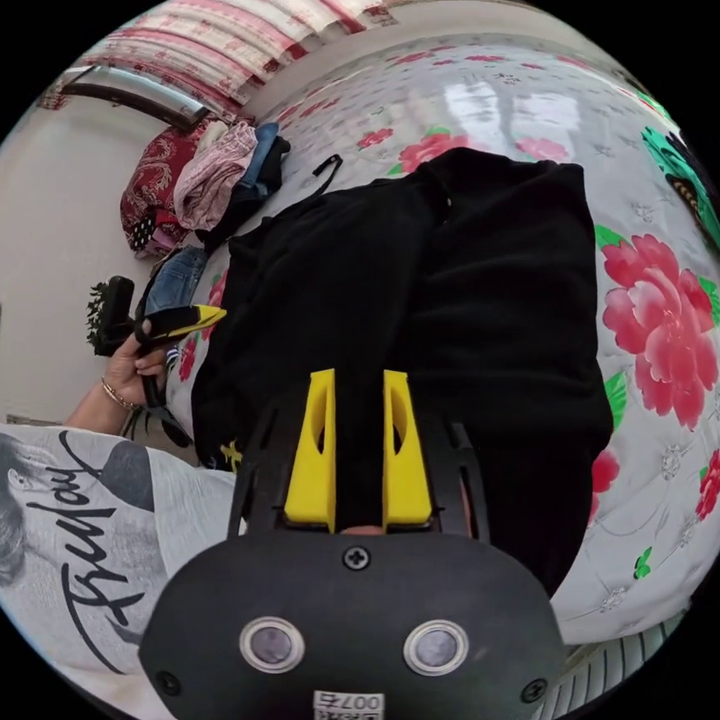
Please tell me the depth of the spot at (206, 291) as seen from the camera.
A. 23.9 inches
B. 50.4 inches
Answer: A
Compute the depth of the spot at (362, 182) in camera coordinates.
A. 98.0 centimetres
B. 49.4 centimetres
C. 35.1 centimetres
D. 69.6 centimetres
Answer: C
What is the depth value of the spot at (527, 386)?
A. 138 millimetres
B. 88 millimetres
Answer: A
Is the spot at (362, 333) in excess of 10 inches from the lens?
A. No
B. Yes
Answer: A
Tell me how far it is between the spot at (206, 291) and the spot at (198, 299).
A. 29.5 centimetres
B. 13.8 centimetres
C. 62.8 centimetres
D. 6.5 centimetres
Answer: D
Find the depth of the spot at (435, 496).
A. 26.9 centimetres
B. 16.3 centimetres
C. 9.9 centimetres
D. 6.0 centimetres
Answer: D
